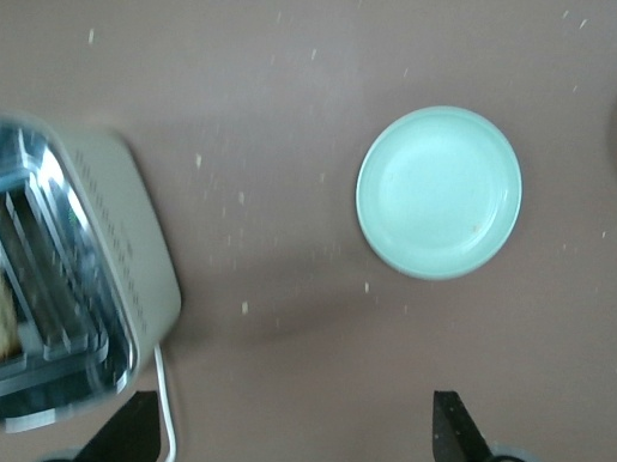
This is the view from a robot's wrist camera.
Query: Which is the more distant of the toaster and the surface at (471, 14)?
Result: surface at (471, 14)
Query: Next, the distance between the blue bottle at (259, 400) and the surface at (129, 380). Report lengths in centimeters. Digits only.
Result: Not found
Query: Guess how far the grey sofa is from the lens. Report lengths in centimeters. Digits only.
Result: No grey sofa in view
